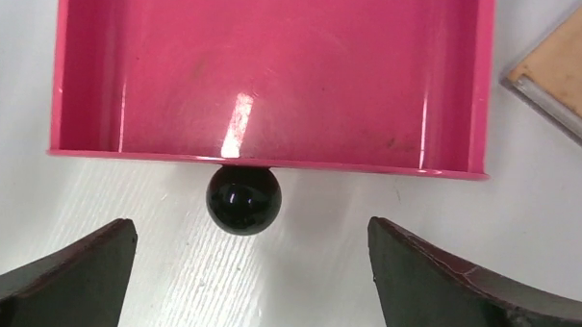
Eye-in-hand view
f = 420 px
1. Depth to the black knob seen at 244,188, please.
16.3 cm
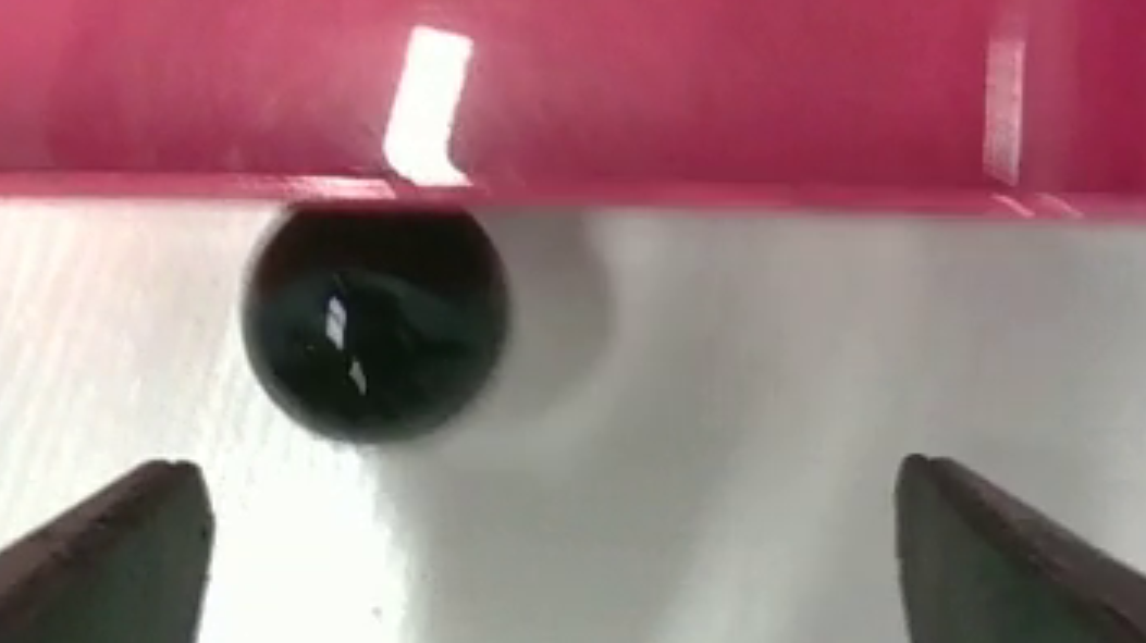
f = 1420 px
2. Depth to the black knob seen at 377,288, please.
14.9 cm
